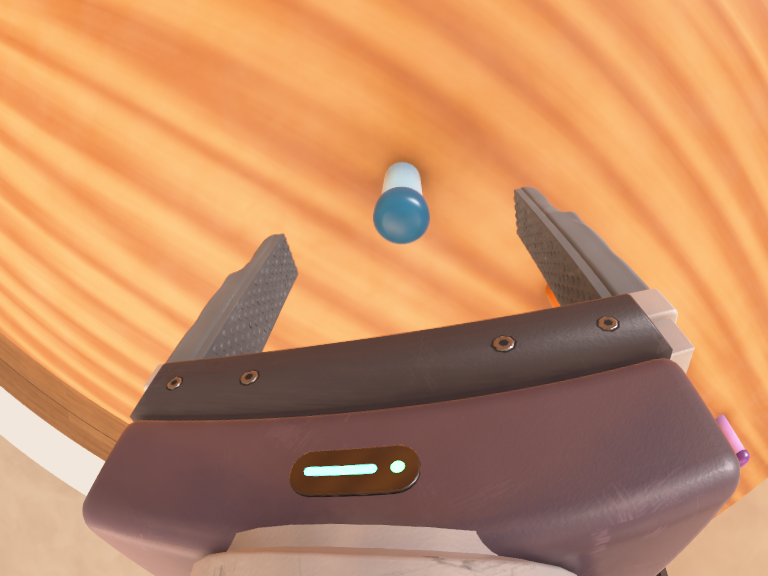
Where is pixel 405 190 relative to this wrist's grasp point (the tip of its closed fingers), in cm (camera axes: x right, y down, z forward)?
(0.2, -1.7, -1.2)

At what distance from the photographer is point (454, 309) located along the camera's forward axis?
28.4 centimetres

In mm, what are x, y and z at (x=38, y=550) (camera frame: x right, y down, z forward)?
(-3013, 2289, 1876)

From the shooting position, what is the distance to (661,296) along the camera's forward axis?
79 millimetres

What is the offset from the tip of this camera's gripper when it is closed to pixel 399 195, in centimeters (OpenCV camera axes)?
(-0.1, -1.4, -1.5)

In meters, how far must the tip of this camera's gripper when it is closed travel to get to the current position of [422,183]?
0.07

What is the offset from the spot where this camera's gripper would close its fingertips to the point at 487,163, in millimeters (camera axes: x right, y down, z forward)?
(56, -50, 44)

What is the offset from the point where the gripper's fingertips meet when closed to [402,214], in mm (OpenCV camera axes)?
(0, -6, -14)

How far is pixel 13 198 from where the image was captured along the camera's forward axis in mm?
246

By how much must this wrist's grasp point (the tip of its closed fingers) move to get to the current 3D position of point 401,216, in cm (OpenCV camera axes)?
(0.0, -0.5, -1.3)

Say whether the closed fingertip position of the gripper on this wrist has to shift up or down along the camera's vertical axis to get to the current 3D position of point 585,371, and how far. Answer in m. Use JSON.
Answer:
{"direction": "down", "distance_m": 0.040}

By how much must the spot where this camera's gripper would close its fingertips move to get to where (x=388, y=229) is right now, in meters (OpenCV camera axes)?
(-0.006, 0.000, -0.010)

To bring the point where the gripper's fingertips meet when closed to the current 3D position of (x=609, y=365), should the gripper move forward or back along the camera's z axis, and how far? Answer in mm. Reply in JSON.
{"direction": "back", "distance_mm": 128}

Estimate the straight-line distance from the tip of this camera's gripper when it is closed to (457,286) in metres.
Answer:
0.10

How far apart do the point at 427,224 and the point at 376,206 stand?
25 millimetres

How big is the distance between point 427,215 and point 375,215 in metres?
0.02

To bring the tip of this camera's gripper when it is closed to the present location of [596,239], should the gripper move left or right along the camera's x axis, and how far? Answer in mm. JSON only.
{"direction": "right", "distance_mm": 60}

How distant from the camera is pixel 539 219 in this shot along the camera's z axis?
0.446 ft

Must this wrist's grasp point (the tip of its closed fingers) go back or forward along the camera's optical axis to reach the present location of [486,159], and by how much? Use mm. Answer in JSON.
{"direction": "forward", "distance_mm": 43}

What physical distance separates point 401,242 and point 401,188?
2.5cm
